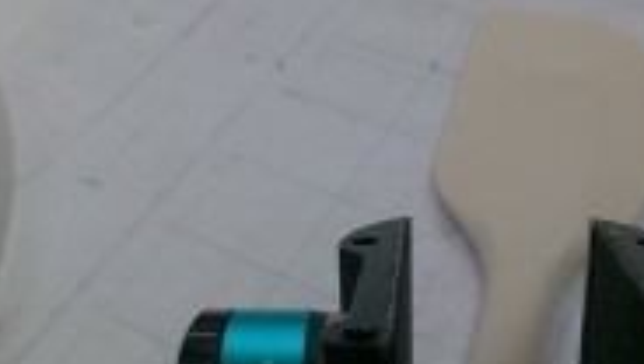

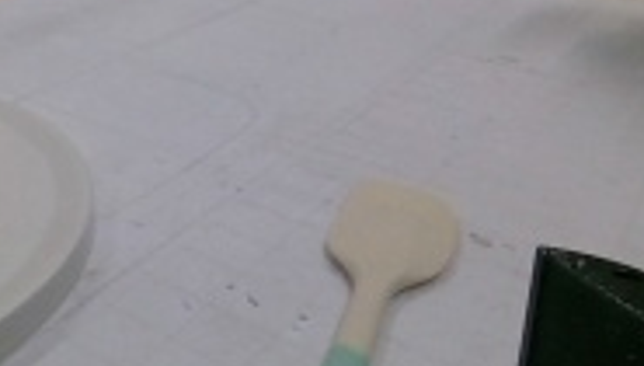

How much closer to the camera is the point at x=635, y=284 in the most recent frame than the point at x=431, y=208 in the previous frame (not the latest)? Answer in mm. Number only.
44
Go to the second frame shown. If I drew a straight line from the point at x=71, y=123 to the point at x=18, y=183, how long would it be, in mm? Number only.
75
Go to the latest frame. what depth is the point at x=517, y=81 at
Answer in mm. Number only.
431
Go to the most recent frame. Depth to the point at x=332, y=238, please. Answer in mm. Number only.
270
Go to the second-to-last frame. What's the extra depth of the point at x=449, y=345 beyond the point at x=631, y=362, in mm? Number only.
43
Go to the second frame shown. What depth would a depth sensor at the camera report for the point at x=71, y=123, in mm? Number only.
327
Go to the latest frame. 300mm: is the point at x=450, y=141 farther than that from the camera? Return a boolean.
true
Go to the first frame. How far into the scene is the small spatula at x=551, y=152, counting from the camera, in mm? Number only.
145
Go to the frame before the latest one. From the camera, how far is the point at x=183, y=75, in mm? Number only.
173
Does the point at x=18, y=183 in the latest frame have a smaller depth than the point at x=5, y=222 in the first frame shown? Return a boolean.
false
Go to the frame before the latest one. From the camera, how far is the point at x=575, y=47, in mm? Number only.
164
